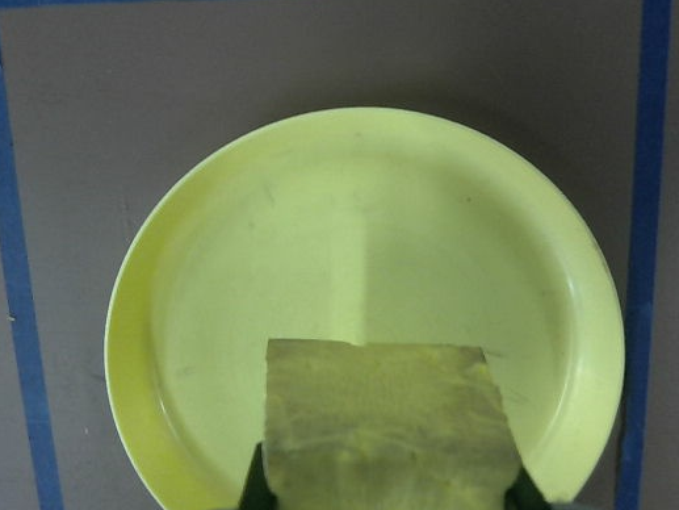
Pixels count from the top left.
Point <575, 176>: more than 43cm from the lens or not?
A: No
B: Yes
Answer: A
Camera-to-yellow plate at pixel <360, 235> range?
A: 46cm
B: 22cm
Answer: B
Is the yellow block at pixel <385, 438> nearer to the camera than point <523, 154>, or the other way round?
A: point <523, 154>
B: the yellow block at pixel <385, 438>
Answer: B
So how far away from us is point <624, 338> in this picture?
A: 43cm
B: 13cm
C: 24cm
Answer: C
Tell me if point <453, 260> is nearer to the camera than 10cm.
A: Yes
B: No
Answer: B
Which lies at the greater depth: point <549, 132> or point <477, 363>?
A: point <477, 363>
B: point <549, 132>
Answer: B
Point <153, 459> — depth?
A: 23cm
B: 36cm
Answer: A
